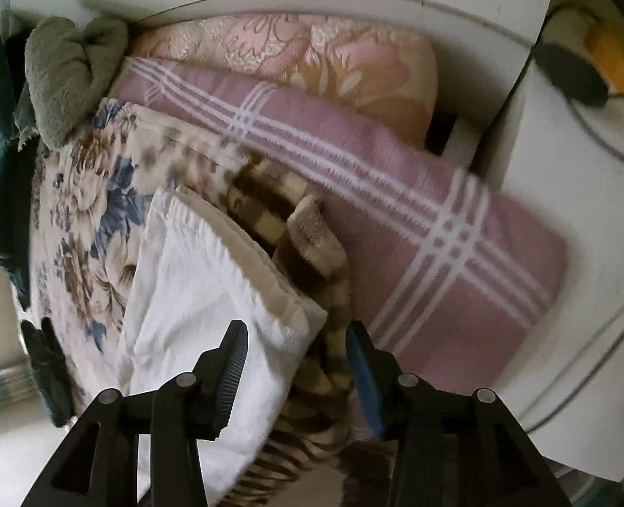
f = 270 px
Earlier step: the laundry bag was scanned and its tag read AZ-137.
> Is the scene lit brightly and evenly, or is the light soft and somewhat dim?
The light is soft and somewhat dim, with darker patches among the fabrics.
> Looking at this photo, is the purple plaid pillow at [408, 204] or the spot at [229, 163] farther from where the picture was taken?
the spot at [229, 163]
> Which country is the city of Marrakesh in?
Marrakesh is in Morocco.
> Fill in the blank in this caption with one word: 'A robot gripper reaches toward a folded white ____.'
Cloth
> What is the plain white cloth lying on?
Patterned fabric
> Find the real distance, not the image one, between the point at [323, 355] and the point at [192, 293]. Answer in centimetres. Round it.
9 cm
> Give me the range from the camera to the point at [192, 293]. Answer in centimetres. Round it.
17 cm
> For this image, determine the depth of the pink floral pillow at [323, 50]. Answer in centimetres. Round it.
18 cm
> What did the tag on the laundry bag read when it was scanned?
The laundry bag's tag read AZ-137.
